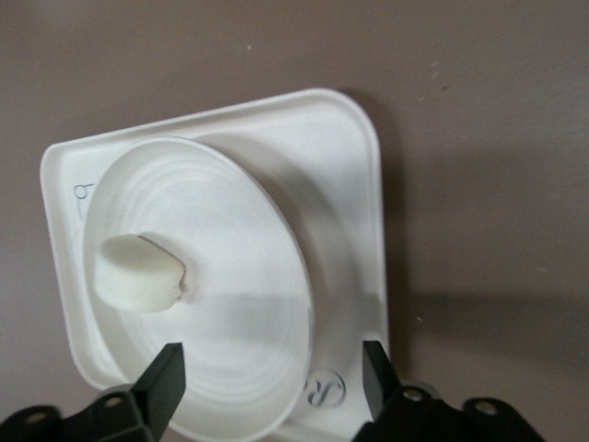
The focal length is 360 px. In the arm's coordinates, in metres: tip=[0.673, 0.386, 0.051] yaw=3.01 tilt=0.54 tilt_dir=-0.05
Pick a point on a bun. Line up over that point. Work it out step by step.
Bun: pixel (138, 272)
Going straight down, the gripper lands at: (321, 313)
Offset right in the image ≈ -0.112 m
Offset up in the image ≈ 0.018 m
Image right, in the arm's axes = (cos(yaw), sin(yaw)) = (cos(3.01), sin(3.01)) = (-0.991, 0.131)
Image up, in the arm's axes = (-sin(yaw), cos(yaw)) = (-0.131, -0.991)
Move = offset right × image right + offset up × image up = -0.112 × (-0.991, 0.131) + 0.018 × (-0.131, -0.991) = (0.109, -0.033) m
New position = tip + move = (0.673, 0.386) + (0.109, -0.033) = (0.782, 0.353) m
Length of the move = √(0.109² + (-0.033)²) = 0.114 m
Lined up already (within 0.02 m)? 0.114 ≥ 0.02, so no
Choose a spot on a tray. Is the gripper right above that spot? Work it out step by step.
Tray: pixel (354, 183)
Going straight down, the gripper lands at: (321, 313)
Offset right in the image ≈ 0.019 m
Offset up in the image ≈ 0.075 m
Image right, in the arm's axes = (cos(yaw), sin(yaw)) = (cos(3.01), sin(3.01)) = (-0.991, 0.131)
Image up, in the arm's axes = (-sin(yaw), cos(yaw)) = (-0.131, -0.991)
Move = offset right × image right + offset up × image up = 0.019 × (-0.991, 0.131) + 0.075 × (-0.131, -0.991) = (-0.029, -0.072) m
New position = tip + move = (0.673, 0.386) + (-0.029, -0.072) = (0.644, 0.314) m
Length of the move = √((-0.029)² + (-0.072)²) = 0.078 m
Lined up (within 0.02 m)? 0.078 ≥ 0.02, so no
